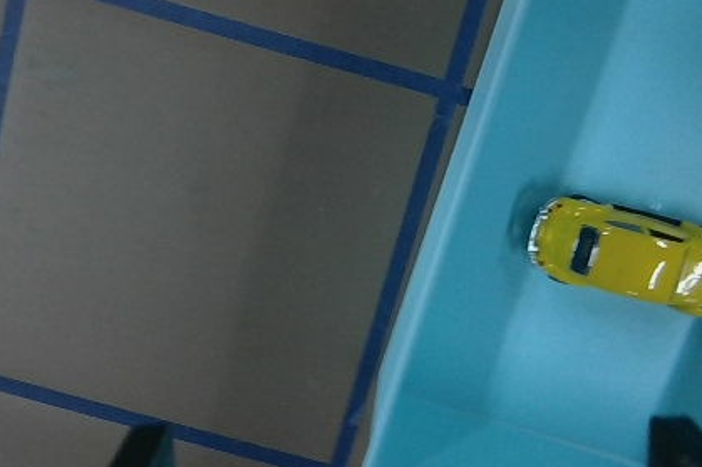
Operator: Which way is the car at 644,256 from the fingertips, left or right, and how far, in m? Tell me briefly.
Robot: The TCP must translate sideways to align with the car at 644,256, by 0.139 metres right.
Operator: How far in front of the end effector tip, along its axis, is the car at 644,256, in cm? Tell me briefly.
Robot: To be level with the car at 644,256, the gripper must still advance 23.9 centimetres.
